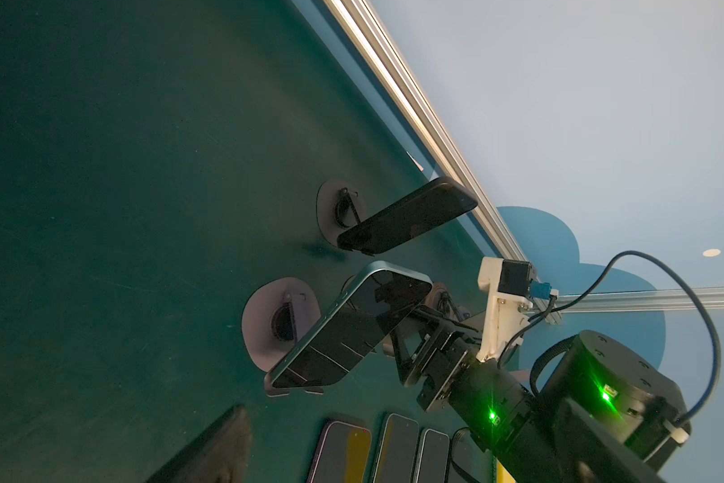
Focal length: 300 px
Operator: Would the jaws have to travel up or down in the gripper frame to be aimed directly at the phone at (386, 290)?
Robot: down
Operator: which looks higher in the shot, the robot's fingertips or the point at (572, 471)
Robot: the robot's fingertips
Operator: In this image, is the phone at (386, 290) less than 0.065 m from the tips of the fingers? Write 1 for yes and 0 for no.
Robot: 0
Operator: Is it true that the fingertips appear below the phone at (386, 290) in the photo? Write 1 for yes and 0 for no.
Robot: 1
